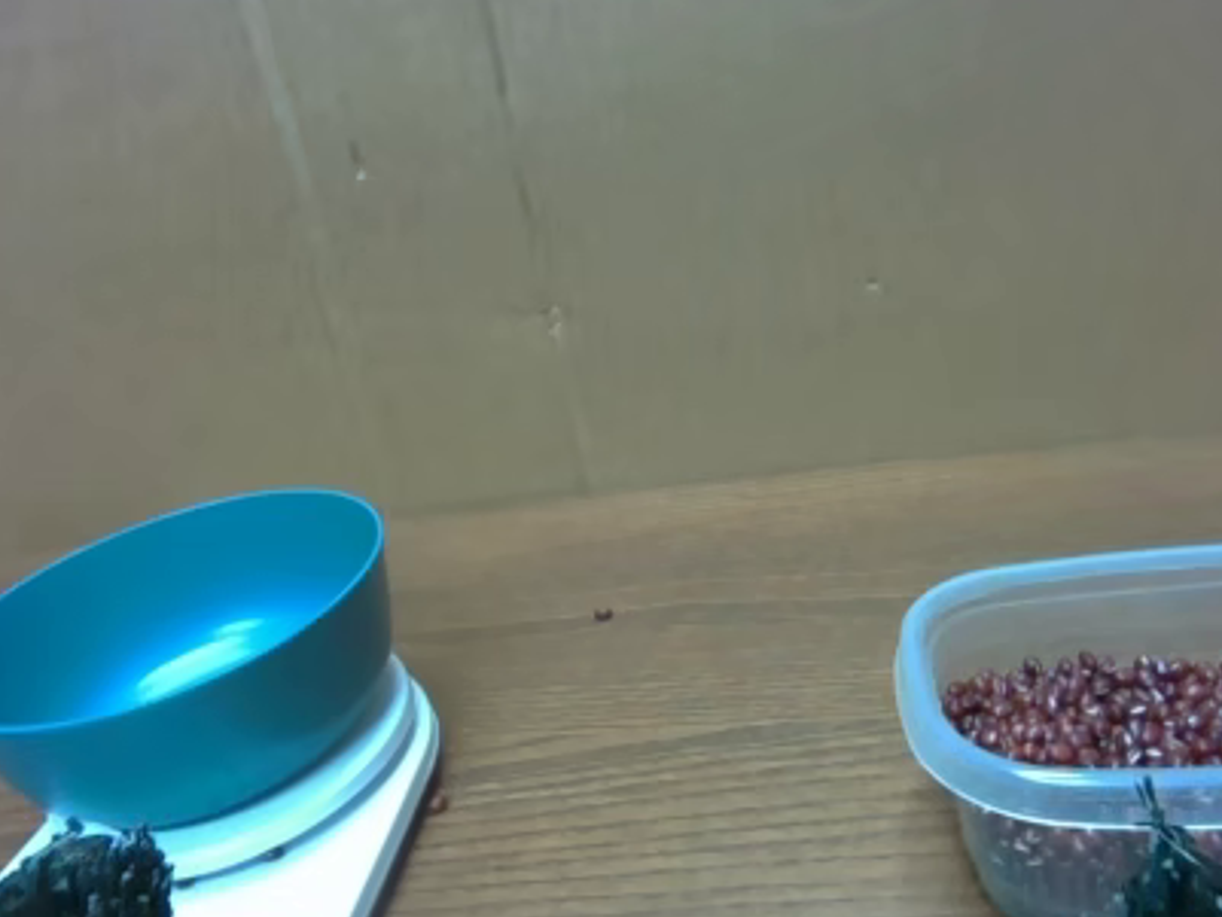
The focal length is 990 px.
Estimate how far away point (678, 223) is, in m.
0.571
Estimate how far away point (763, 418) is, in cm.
61.5
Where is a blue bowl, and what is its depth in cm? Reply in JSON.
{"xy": [202, 686], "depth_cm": 30.9}
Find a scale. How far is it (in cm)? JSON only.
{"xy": [281, 866], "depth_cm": 34.2}
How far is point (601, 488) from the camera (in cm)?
65.0
